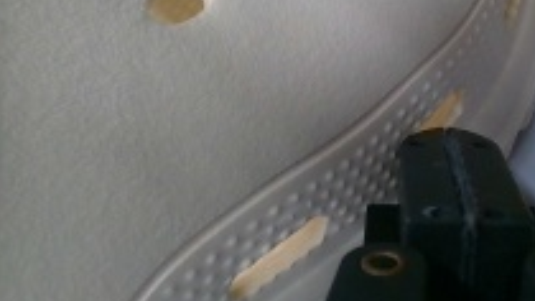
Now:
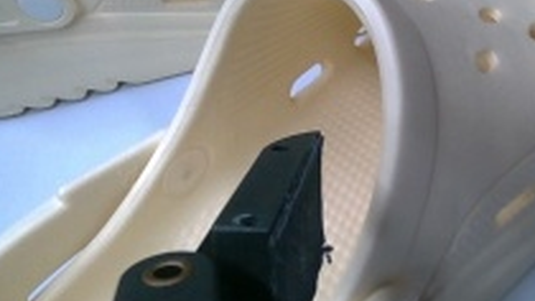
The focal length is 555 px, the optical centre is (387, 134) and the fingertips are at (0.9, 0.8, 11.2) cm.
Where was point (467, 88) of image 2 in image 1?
[99, 58]
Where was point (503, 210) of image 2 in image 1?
[251, 264]
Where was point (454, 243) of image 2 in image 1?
out of view
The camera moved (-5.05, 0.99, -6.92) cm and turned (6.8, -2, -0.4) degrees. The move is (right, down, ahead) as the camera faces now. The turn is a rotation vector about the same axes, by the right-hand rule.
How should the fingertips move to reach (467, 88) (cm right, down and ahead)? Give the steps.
In image 1: (99, 58)
Lens distortion: small
Corrected for the turn = (99, 58) rotated by (-6.8, 2, 0.4) degrees = (126, 123)
Shift in x = 126 - 467 = -341 px
Pixels from centre = 126 - 387 = -261 px
Depth = (focal length · move right - pixels from centre · move ahead) / shift = (555 · (-5.05) - (-261) · (-6.92)) / (-341) = (-2802.75 - 1806.12) / (-341) = -4608.87 / (-341) = 13.5 cm
Right of the camera = (x - centre x) · depth / focal length = (467 - 387) · 13.5 / 555 = 1.9 cm
Down from the camera = (y - centre y) · depth / focal length = (88 - 134) · 13.5 / 555 = -1.1 cm
Offset = (right, down, depth) - fingertips = (1.9, -1.1, 13.5) - (0.9, 0.8, 11.2) = (1.0, -1.9, 2.3) cm
Would the fingertips close on that exact spot? no
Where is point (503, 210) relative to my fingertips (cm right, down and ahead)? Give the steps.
In image 1: (251, 264)
Lens distortion: small
Corrected for the turn = (251, 264) rotated by (-6.8, 2, 0.4) degrees = (266, 334)
Shift in x = 266 - 503 = -237 px
Pixels from centre = 266 - 387 = -121 px
Depth = (focal length · move right - pixels from centre · move ahead) / shift = (555 · (-5.05) - (-121) · (-6.92)) / (-237) = (-2802.75 - 837.32) / (-237) = -3640.07 / (-237) = 15.4 cm
Right of the camera = (x - centre x) · depth / focal length = (503 - 387) · 15.4 / 555 = 3.2 cm
Down from the camera = (y - centre y) · depth / focal length = (210 - 134) · 15.4 / 555 = 2.1 cm
Offset = (right, down, depth) - fingertips = (3.2, 2.1, 15.4) - (0.9, 0.8, 11.2) = (2.3, 1.3, 4.2) cm
Would the fingertips close on that exact spot? no
